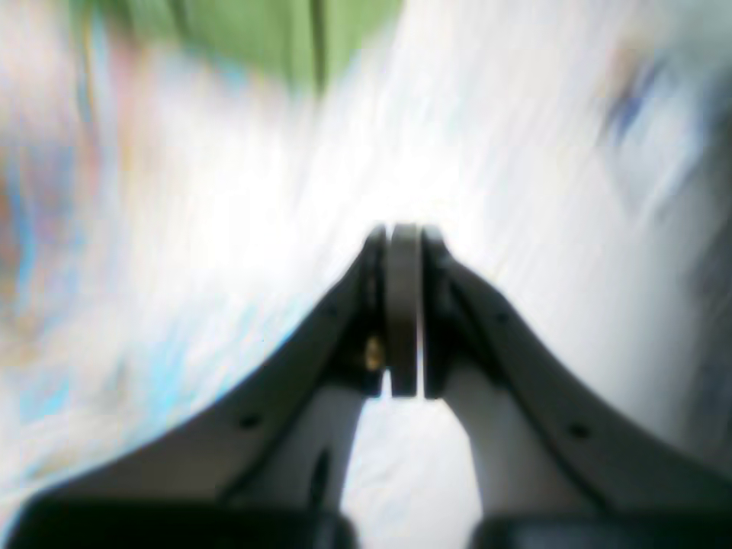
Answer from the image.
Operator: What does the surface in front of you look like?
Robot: Whitish, overexposed and blurry
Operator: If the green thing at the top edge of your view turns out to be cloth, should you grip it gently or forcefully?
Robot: Gently
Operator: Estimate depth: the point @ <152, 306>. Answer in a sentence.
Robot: It's roughly 0.231 metres from the lens.
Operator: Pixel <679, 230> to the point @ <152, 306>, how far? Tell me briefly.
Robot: Roughly 0.769 metres in a straight line.
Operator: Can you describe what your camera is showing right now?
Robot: My dark gripper reaches up from the bottom of a very blurry, overexposed view of a whitish surface, with a green striped patch at the top, faint blue and orange smudges on the left, and a grey and dark blurred area on the right.
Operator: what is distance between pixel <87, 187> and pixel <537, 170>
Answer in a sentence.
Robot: It's about 0.378 metres.
